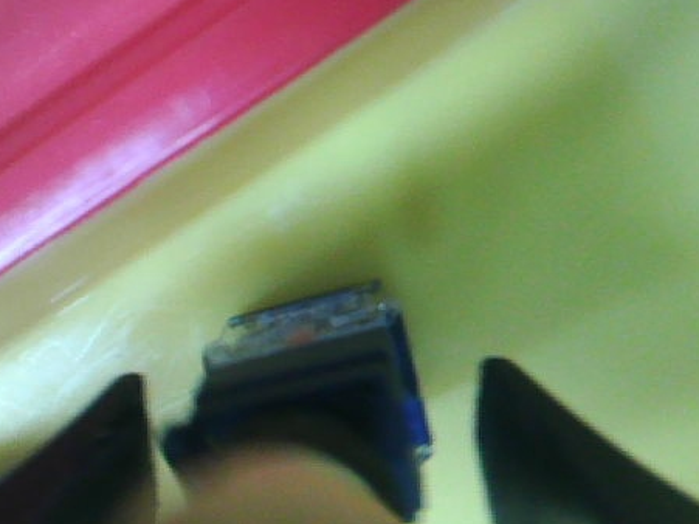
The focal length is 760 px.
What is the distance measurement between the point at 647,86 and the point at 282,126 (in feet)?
0.239

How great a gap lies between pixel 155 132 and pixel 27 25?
0.042 metres

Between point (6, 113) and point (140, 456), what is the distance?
0.259 feet

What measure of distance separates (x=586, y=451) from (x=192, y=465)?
0.207 feet

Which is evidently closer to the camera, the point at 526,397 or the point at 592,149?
the point at 526,397

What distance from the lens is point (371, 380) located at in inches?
4.69

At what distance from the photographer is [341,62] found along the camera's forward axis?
14.2cm

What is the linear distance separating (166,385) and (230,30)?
0.079m

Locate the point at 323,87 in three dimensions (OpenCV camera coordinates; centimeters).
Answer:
(-0.5, -3.4, 14.6)

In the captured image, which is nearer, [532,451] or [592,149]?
[532,451]

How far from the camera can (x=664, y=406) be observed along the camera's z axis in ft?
0.547

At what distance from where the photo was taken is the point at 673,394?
0.166 m

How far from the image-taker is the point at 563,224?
0.521ft

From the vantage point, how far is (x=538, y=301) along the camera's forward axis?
0.162 meters

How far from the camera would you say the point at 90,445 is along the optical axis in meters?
0.093

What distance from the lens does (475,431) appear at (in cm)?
15.2

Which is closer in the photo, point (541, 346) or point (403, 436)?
point (403, 436)

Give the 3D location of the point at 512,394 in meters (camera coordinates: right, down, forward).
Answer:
(0.022, 0.018, 0.107)

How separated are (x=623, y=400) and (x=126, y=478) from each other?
108mm

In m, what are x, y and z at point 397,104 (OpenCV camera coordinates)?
(0.010, -0.032, 0.154)

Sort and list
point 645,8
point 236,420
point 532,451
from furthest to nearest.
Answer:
point 645,8
point 236,420
point 532,451

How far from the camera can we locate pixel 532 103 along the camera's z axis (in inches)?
6.04

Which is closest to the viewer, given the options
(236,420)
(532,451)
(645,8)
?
(532,451)
